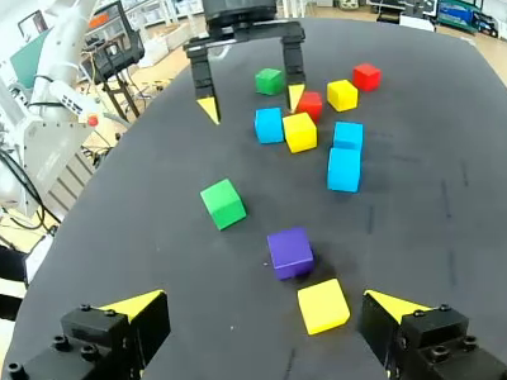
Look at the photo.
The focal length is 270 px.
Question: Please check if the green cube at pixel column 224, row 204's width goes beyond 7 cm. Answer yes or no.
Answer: No.

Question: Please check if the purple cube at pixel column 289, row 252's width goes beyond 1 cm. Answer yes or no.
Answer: Yes.

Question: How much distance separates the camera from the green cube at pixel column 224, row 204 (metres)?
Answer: About 0.234 m.

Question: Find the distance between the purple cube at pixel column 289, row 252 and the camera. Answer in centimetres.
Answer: About 19.9 cm.

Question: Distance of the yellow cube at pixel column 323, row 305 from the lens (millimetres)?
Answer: About 171 mm.

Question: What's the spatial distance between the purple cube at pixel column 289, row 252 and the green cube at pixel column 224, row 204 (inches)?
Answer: About 2.9 in.

